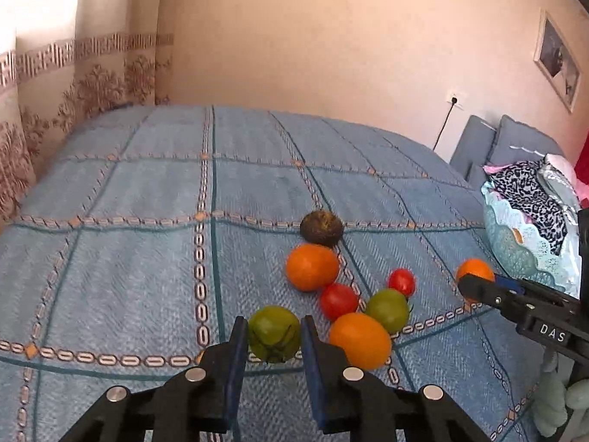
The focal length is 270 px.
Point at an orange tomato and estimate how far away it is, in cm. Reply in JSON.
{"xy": [361, 339], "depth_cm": 15.2}
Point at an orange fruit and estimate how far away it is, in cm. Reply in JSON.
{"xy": [311, 266], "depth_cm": 18.7}
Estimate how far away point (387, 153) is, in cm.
46.3
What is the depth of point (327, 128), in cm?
50.8
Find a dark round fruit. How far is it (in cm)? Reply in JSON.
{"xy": [321, 227], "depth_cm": 23.5}
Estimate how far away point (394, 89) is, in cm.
106.3
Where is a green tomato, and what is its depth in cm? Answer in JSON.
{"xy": [274, 334], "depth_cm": 11.5}
